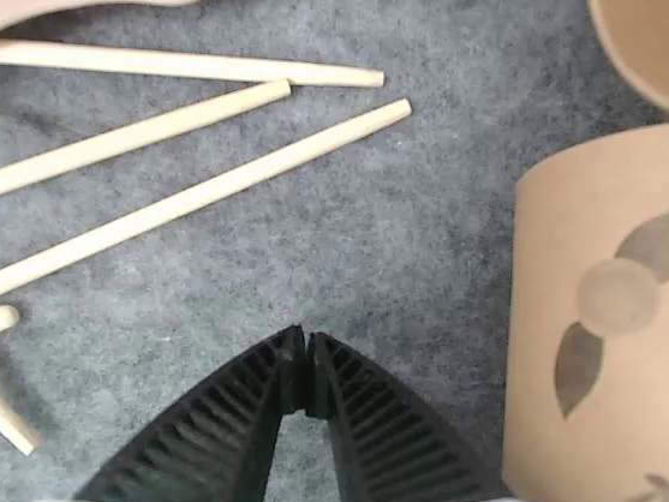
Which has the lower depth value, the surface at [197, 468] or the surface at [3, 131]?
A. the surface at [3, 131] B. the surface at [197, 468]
B. the surface at [197, 468]
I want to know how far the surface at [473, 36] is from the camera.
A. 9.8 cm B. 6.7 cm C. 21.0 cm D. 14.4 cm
D. 14.4 cm
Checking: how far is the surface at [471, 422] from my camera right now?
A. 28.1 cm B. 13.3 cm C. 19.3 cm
B. 13.3 cm
